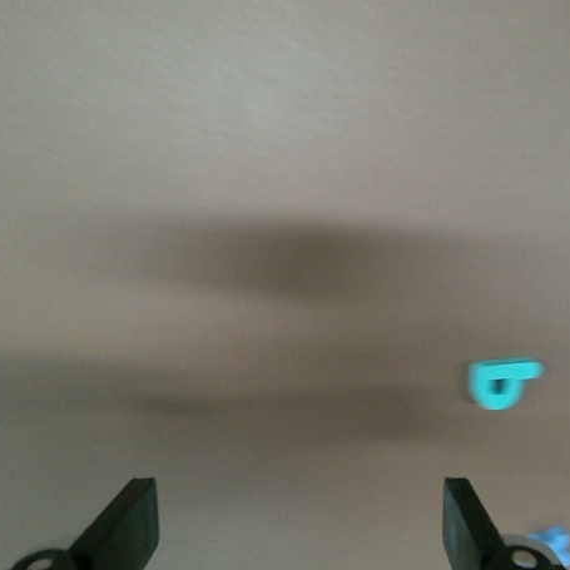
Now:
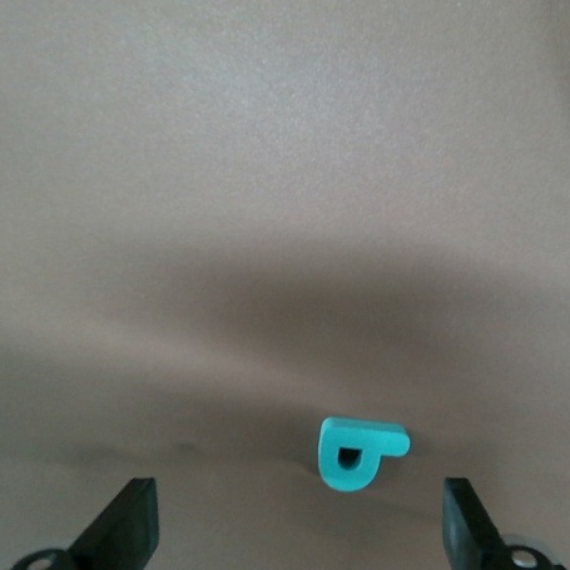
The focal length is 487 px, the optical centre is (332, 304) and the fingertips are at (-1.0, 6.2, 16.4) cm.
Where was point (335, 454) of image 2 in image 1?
[487, 385]
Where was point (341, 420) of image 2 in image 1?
[487, 361]
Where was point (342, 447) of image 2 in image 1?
[491, 379]
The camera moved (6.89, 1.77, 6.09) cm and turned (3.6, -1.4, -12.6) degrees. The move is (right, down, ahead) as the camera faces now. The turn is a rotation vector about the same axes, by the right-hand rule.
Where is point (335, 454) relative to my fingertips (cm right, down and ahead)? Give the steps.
Match in image 1: (487, 385)
Lens distortion: small
With the camera's turn undone = (487, 385) rotated by (-3.6, 1.4, 12.6) degrees = (477, 451)
Disparity in x = 477 - 335 = 142 px
Pixels from centre = 477 - 332 = 145 px
Depth = (focal length × move right - pixels from centre × move ahead) / disparity = (487 × 6.89 - 145 × 6.09) / 142 = (3355.43 - 883.05) / 142 = 2472.38 / 142 = 17.4 cm
Right of the camera = (x - centre x) × depth / focal length = (335 - 332) × 17.4 / 487 = 0.1 cm
Down from the camera = (y - centre y) × depth / focal length = (454 - 304) × 17.4 / 487 = 5.4 cm
Offset = (right, down, depth) - fingertips = (0.1, 5.4, 17.4) - (-1.0, 6.2, 16.4) = (1.1, -0.8, 1.0) cm
Would the fingertips close on that exact spot? maybe
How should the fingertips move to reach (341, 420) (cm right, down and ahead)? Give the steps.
Match in image 1: (487, 361)
Lens distortion: small
With the camera's turn undone = (487, 361) rotated by (-3.6, 1.4, 12.6) degrees = (482, 427)
Disparity in x = 482 - 341 = 141 px
Pixels from centre = 482 - 332 = 150 px
Depth = (focal length × move right - pixels from centre × move ahead) / disparity = (487 × 6.89 - 150 × 6.09) / 141 = (3355.43 - 913.5) / 141 = 2441.93 / 141 = 17.3 cm
Right of the camera = (x - centre x) × depth / focal length = (341 - 332) × 17.3 / 487 = 0.3 cm
Down from the camera = (y - centre y) × depth / focal length = (420 - 304) × 17.3 / 487 = 4.1 cm
Offset = (right, down, depth) - fingertips = (0.3, 4.1, 17.3) - (-1.0, 6.2, 16.4) = (1.3, -2.1, 0.9) cm
Would the fingertips close on that exact spot? no
